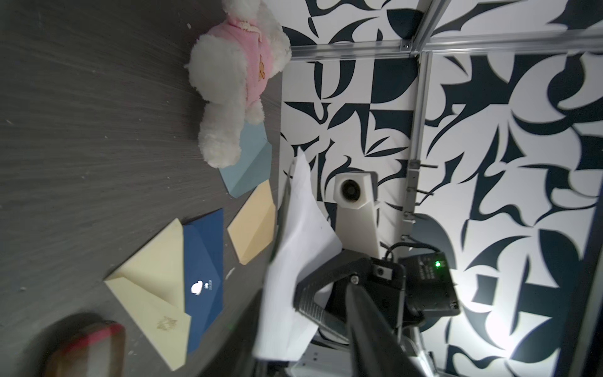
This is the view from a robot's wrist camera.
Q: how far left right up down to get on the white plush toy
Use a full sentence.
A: Aligning the claw with the white plush toy in the gripper's frame takes 76 millimetres to the left and 102 millimetres up.
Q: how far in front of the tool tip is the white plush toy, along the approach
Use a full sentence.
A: Measured along the approach axis, the fingertips are short of the white plush toy by 221 millimetres.
